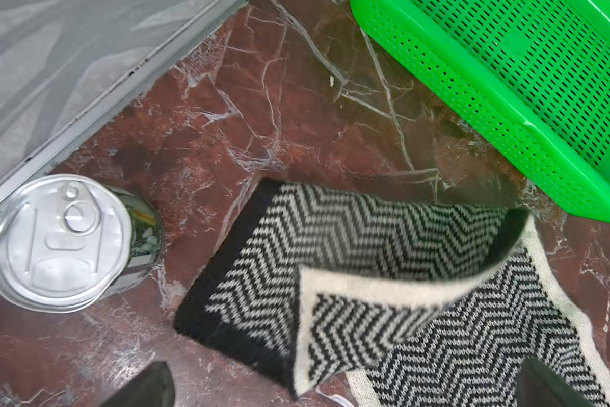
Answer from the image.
Prompt: What's the approach-axis offset to the green basket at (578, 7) from the fingertips, in millimeters? Answer in a sentence.
Response: The approach depth from the fingertips to the green basket is about 343 mm.

Prompt: How far should you strafe to line up with the green basket, in millimeters? Answer in a sentence.
Response: The left/right displacement of the green basket relative to the tool tip is 251 mm to the right.

Prompt: From the hand camera, give the green basket's vertical offset from the gripper centerline. Answer in millimeters. Answer in a sentence.
Response: Seen from the wrist camera, the green basket sits off the gripper axis vertically, at 80 mm up.

